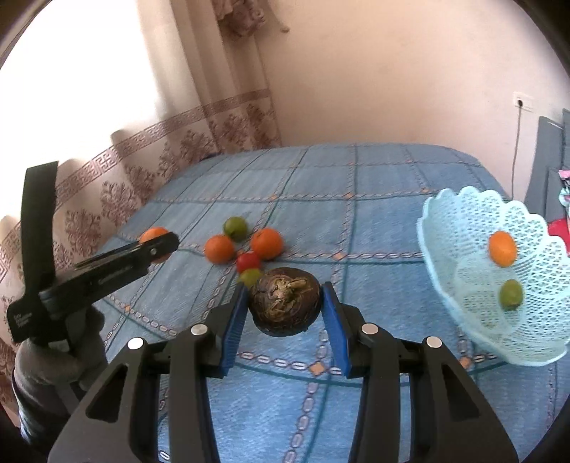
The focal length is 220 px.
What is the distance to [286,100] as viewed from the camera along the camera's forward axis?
1.059 meters

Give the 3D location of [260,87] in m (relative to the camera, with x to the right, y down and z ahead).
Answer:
(-0.119, -0.797, 1.000)

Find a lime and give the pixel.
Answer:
(511, 295)

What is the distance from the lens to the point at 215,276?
0.260 meters

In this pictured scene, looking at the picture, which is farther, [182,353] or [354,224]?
[354,224]

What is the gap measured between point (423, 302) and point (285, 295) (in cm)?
15.0

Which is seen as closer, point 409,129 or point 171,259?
point 171,259

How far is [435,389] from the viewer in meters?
0.040

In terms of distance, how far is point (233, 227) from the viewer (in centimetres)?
29.3

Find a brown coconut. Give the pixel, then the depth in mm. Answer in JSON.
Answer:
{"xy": [284, 306], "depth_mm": 104}

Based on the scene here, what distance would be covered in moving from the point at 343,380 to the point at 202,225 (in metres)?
0.307

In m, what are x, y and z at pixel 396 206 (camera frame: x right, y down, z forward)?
(0.163, -0.040, 0.282)

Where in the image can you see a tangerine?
(502, 248)

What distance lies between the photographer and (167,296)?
24.6 centimetres

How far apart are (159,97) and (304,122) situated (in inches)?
31.59

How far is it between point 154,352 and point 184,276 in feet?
0.723

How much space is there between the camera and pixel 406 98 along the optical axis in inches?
32.29

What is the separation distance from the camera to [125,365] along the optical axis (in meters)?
0.050

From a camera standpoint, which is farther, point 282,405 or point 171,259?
point 171,259

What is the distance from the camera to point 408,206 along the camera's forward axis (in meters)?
0.276
